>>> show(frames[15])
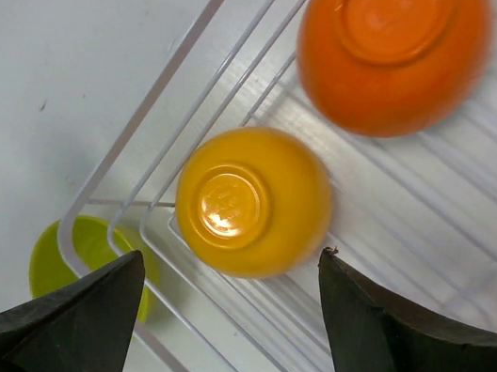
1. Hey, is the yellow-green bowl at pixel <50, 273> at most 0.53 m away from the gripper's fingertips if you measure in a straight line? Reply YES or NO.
YES
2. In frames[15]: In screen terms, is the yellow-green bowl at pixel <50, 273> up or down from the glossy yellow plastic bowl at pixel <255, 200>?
down
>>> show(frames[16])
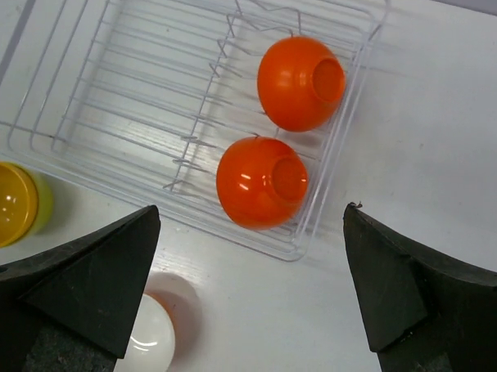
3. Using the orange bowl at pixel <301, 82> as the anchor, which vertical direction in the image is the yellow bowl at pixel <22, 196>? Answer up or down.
down
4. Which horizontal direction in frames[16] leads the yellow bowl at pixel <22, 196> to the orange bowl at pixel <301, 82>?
right
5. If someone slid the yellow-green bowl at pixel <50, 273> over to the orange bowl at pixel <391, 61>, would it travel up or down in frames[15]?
up
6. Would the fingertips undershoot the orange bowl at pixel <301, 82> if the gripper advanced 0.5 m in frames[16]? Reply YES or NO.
NO
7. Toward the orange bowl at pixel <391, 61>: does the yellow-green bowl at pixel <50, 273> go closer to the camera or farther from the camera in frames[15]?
closer
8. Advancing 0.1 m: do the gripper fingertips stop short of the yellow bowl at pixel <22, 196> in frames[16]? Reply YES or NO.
YES
